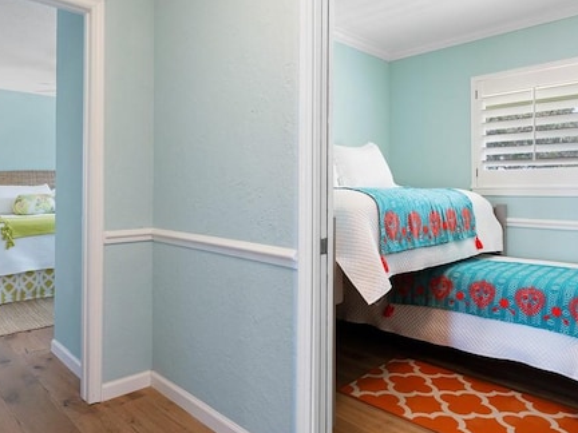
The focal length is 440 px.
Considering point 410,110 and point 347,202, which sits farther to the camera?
point 410,110

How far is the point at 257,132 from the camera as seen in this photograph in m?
1.85

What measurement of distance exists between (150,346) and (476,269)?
2075 millimetres

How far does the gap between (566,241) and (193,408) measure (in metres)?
2.91

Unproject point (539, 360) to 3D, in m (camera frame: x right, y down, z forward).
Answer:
(1.37, 0.78, 2.47)

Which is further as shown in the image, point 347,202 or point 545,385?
point 545,385

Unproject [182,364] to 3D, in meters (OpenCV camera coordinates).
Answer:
(-0.55, 0.76, 2.30)

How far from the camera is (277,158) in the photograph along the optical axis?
1.76 metres

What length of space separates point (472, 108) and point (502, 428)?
262cm

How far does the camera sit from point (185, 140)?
2.23 meters

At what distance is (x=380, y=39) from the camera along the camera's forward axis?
390cm

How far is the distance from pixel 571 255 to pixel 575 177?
590 mm

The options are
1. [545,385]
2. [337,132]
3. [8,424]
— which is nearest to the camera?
[8,424]

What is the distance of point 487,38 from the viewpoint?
3688 mm

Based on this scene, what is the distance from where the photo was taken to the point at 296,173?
5.54ft

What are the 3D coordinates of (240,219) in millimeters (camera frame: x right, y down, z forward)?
(-217, 12, 1940)

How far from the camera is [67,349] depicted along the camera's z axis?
110 inches

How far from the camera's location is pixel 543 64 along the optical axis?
3.40 metres

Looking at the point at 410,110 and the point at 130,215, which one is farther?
the point at 410,110

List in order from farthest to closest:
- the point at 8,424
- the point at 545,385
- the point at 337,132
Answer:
the point at 337,132, the point at 545,385, the point at 8,424

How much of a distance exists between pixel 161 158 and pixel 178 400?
1.29 metres

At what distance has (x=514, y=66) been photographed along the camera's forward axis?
3.55 metres

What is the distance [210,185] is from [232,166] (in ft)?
0.60
